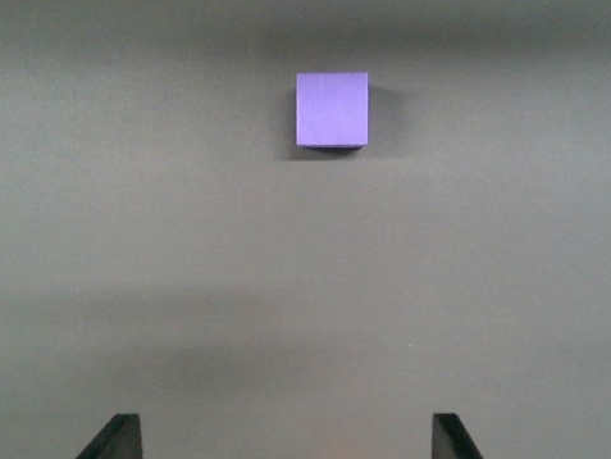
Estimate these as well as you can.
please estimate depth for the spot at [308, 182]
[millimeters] roughly 498 millimeters
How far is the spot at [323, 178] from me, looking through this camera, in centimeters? roughly 49.7 centimeters
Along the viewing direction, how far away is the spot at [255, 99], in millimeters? roughly 492 millimeters
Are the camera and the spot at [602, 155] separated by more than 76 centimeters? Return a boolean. false
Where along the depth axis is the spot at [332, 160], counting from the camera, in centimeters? roughly 49.5 centimeters
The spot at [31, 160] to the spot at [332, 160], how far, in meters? roughly 0.307 meters
